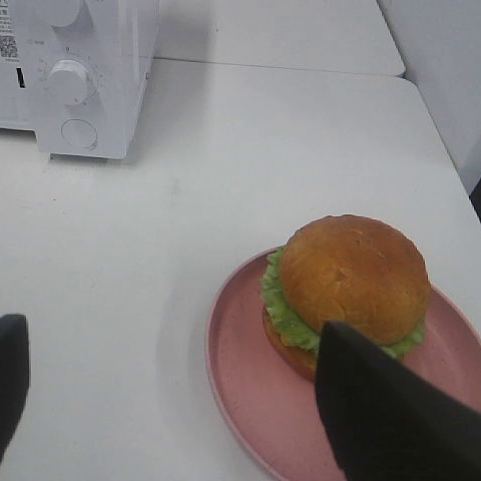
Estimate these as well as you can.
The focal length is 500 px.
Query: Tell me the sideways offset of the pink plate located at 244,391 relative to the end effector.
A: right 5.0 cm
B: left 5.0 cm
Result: A
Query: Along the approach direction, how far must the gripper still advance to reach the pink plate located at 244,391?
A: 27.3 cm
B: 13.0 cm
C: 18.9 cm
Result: C
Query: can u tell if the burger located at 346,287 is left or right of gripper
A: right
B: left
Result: A
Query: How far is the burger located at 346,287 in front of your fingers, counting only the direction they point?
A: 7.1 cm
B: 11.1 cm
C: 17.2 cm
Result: C
